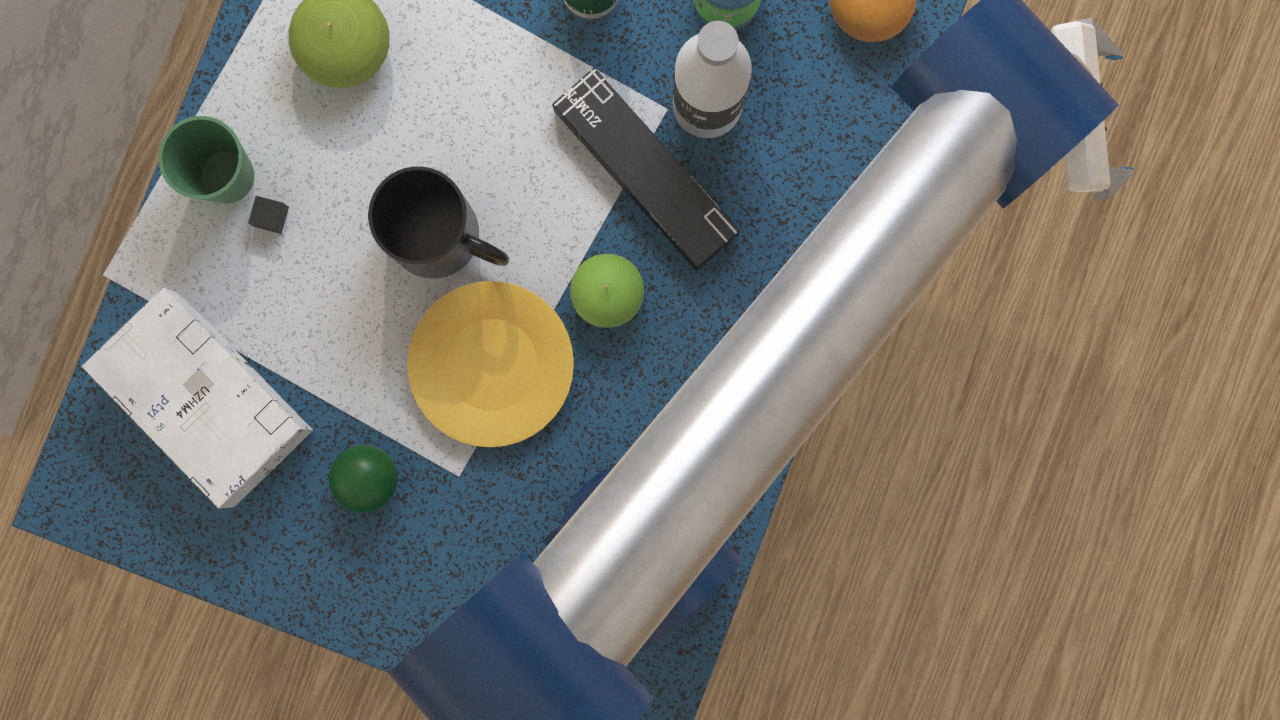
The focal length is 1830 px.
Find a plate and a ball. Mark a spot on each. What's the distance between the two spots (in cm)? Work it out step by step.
Plate: pixel (490, 364), depth ≈ 155.4 cm
Ball: pixel (363, 478), depth ≈ 149.8 cm
Offset across the image ≈ 13.6 cm
Depth offset = 155.4 − 149.8 = 5.6 cm
Straight-line distance = √(offset across the image² + depth offset²) = √(13.6² + 5.6²) = 14.7 cm
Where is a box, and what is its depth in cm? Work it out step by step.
Location: (645, 169)
Edge pixels: (572, 87), (718, 251)
Apparent span = √((718 − 572)² + (251 − 87)²) = 220 px
Physical span ≈ 18.5 cm
Distance from the camera = focal length × physical span ÷ apparent span = 1830 × 18.5 ÷ 220 = 153.9 cm
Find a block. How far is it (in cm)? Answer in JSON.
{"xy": [268, 214], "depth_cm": 154.2}
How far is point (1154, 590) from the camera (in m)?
2.298
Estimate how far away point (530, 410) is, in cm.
154.5
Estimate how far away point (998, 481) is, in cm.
230.7
